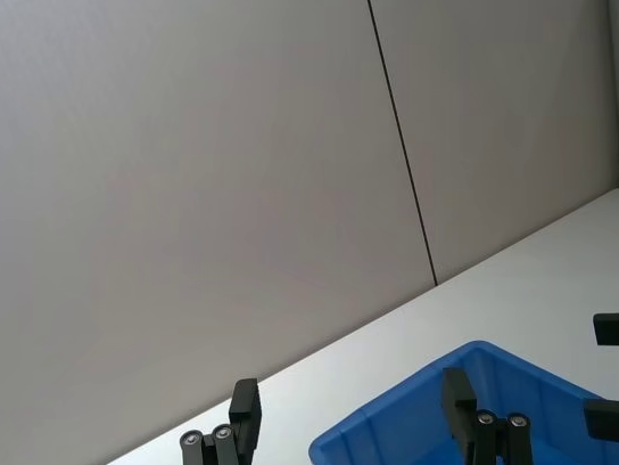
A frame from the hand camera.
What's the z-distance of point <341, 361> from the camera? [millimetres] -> approximately 531 mm
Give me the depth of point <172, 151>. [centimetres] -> approximately 47.0 cm
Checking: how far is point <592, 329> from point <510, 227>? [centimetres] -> approximately 26.0 cm
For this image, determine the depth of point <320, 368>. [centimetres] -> approximately 53.2 cm
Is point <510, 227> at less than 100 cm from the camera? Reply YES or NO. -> YES
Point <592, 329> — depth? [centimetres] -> approximately 45.6 cm
